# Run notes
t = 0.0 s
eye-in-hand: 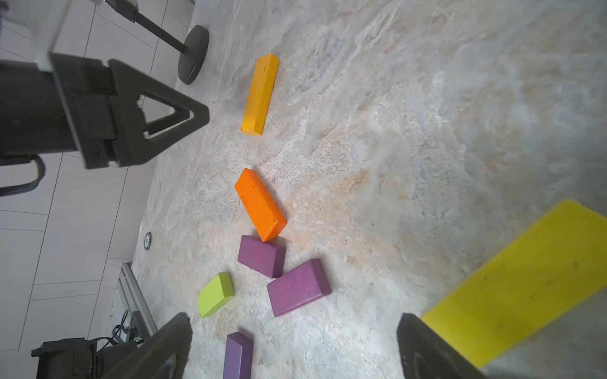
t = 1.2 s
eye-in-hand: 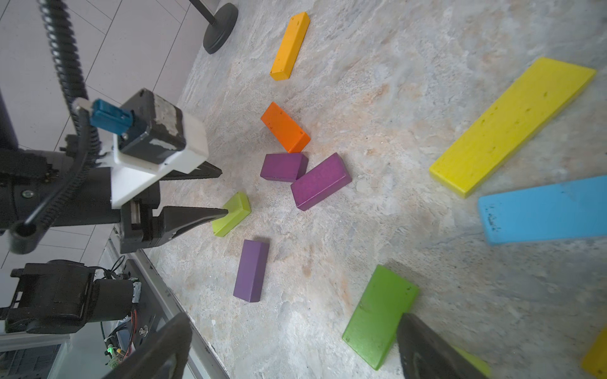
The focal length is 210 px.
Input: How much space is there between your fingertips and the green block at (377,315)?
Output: ~0.089 m
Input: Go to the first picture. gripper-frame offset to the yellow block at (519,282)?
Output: right 0.106 m; up 0.010 m; forward 0.012 m
